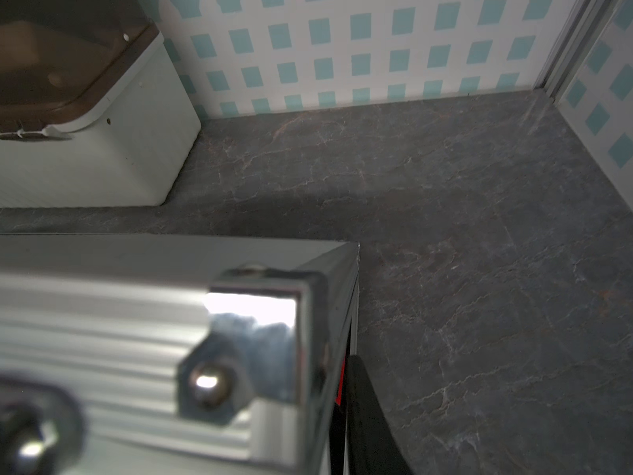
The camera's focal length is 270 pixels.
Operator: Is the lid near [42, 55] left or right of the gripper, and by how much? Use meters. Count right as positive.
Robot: -0.239
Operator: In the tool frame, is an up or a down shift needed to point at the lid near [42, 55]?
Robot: up
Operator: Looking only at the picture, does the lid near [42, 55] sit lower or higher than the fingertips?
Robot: higher
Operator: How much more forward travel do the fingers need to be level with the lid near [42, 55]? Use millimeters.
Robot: 192
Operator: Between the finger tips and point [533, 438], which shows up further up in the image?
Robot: the finger tips
